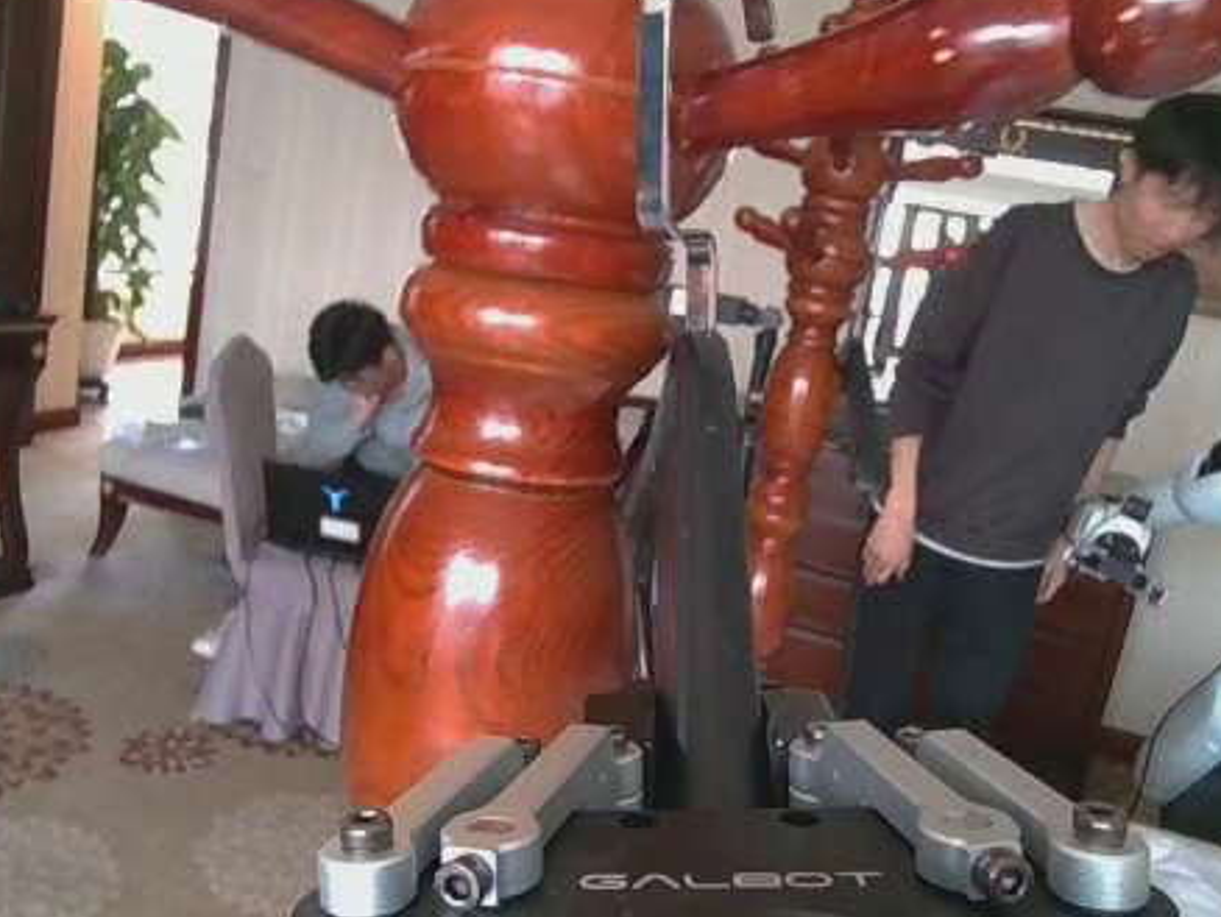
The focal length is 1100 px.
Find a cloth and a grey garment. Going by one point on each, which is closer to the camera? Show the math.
Cloth: pixel (977, 609), depth ≈ 206.0 cm
Grey garment: pixel (1038, 349), depth ≈ 186.7 cm
Compare the depths: 186.7 < 206.0
Closer to the camera: grey garment
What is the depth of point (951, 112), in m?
0.222
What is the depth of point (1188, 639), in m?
3.384
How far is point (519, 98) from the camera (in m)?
0.256
